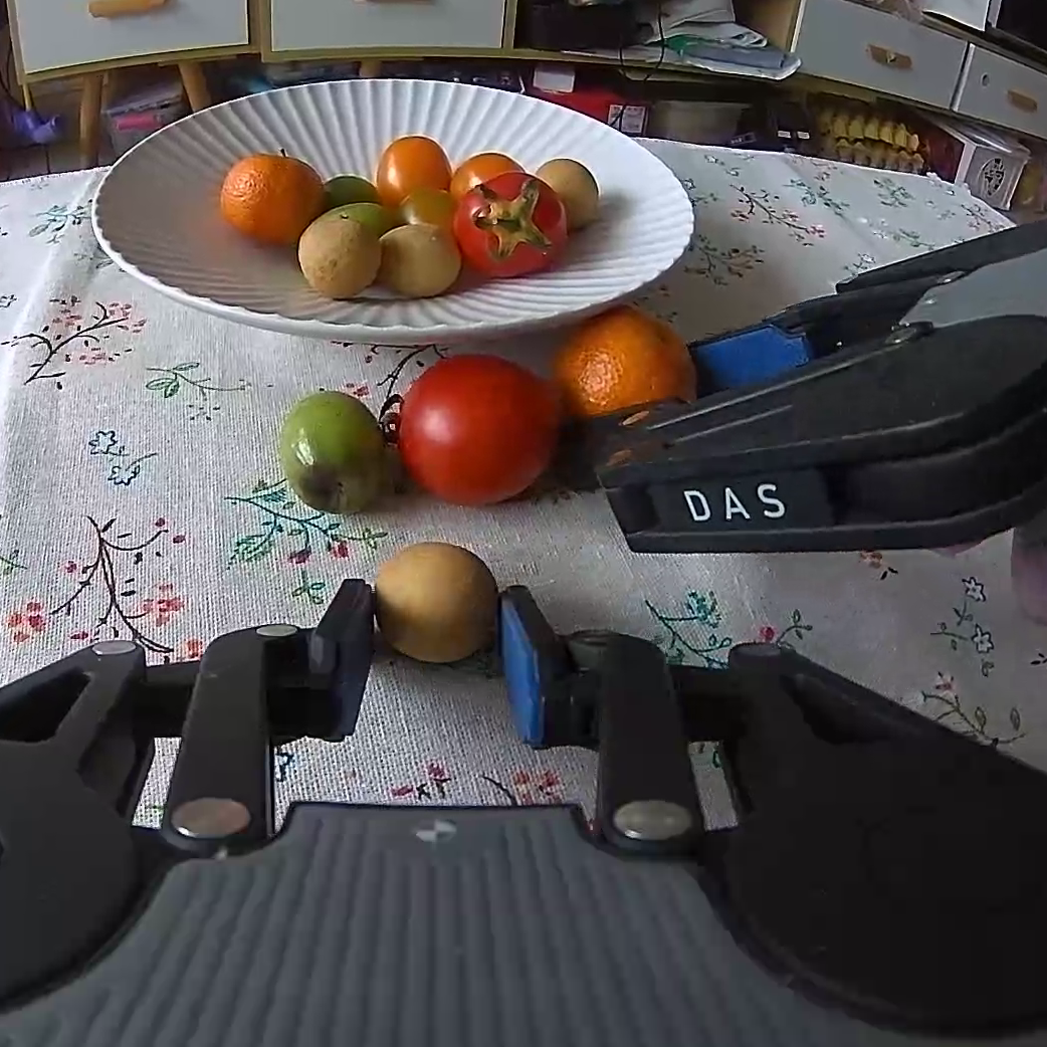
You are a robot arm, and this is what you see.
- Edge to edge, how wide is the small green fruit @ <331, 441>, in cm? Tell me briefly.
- Approximately 2.6 cm.
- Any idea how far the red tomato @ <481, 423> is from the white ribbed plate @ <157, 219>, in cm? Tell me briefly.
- Approximately 14.1 cm.
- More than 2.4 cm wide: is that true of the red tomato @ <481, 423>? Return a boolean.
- true
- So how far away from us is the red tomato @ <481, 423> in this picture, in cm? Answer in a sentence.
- I'd say 17.7 cm.
